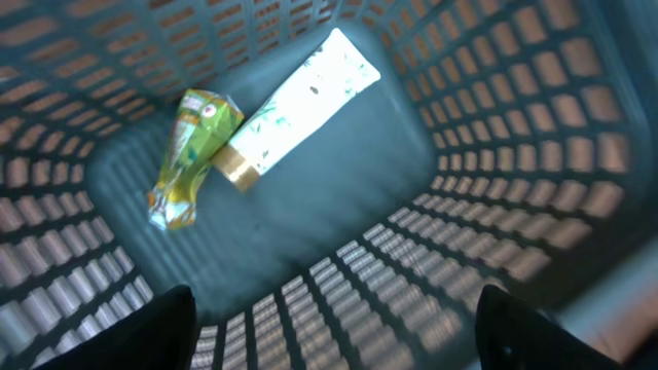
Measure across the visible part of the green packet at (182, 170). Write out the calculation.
Physical size ≈ 14.1 cm
Edges: (156, 226), (219, 95)
Apparent size = √((219 − 156)² + (226 − 95)²) = 145 px
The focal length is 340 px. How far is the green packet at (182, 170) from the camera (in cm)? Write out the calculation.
Distance from the camera = focal length × physical size / apparent size = 340 × 14.1 / 145 = 33.1 cm
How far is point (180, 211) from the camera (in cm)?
32.6
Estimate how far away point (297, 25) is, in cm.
34.4
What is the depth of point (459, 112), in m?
0.345
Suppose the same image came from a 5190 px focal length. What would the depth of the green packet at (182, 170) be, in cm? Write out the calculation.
Distance from the camera = focal length × physical size / apparent size = 5190 × 14.1 / 145 = 504.7 cm
